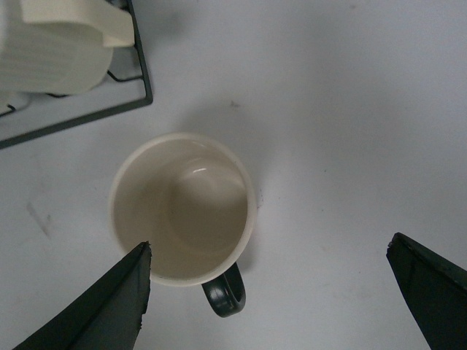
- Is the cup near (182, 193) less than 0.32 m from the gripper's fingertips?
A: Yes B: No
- A
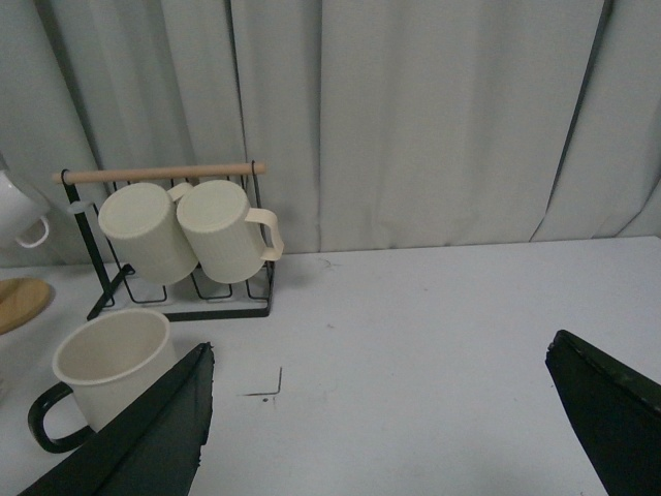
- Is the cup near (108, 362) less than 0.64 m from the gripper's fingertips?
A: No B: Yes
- B
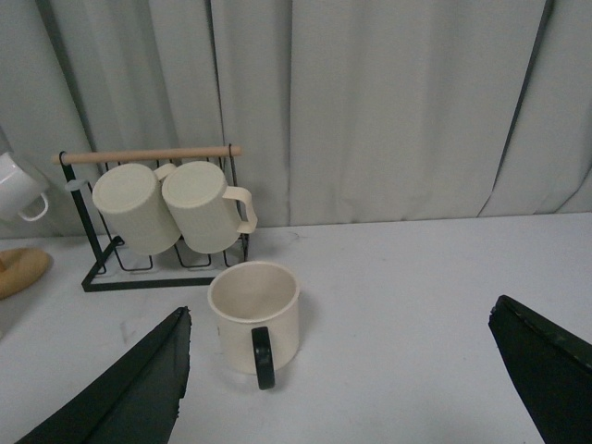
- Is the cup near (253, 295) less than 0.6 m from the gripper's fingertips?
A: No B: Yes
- B
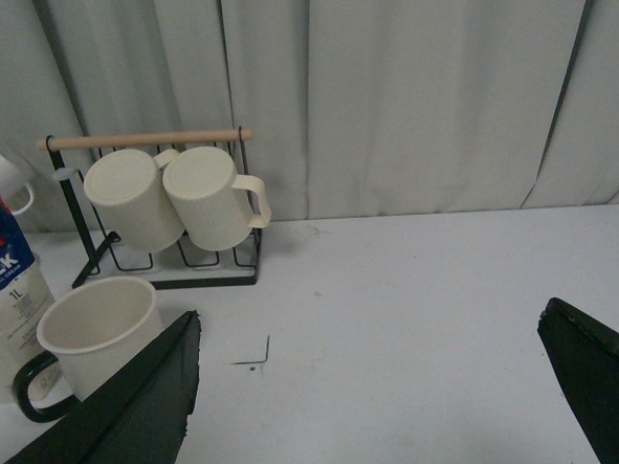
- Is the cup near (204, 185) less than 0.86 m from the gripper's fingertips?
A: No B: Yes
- B
